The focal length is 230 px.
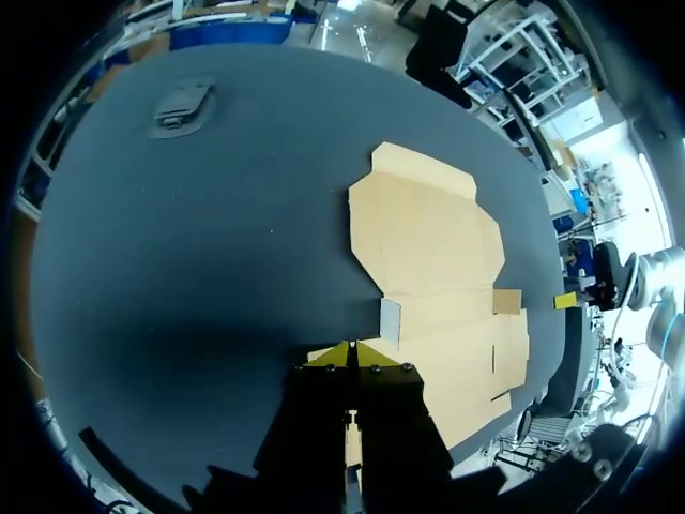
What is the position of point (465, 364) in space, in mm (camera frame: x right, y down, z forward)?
(145, 129, 244)

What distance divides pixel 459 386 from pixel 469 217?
0.235 m

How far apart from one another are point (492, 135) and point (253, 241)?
23.96 inches

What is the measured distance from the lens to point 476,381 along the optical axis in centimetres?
25.0

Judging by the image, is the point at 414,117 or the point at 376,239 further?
the point at 414,117

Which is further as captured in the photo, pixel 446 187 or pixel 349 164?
pixel 446 187

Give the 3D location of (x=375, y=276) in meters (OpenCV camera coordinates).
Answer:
(0.022, 0.011, 0.214)

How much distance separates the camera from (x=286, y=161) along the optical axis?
203 mm

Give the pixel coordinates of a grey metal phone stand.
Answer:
(185, 107)

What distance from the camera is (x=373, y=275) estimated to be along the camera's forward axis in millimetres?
213

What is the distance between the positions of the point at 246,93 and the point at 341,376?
0.311 m

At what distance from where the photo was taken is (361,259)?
0.693 ft

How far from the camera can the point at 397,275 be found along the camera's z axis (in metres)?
0.225

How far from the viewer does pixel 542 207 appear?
48.8 centimetres

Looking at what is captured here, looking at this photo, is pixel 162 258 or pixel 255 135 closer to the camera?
pixel 162 258

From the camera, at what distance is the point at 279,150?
0.663 feet

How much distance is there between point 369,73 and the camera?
29.3 centimetres

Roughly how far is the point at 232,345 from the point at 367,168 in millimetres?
224
